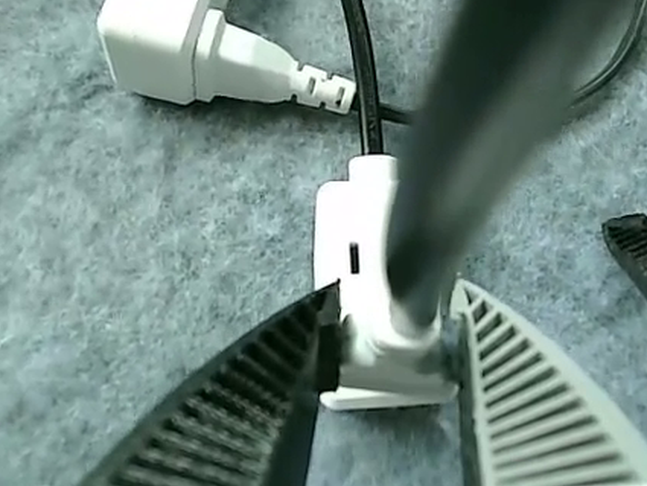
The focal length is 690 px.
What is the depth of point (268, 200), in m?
0.168
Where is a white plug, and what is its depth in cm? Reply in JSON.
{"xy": [393, 361], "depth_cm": 12.6}
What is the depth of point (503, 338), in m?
0.112
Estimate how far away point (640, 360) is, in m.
0.165
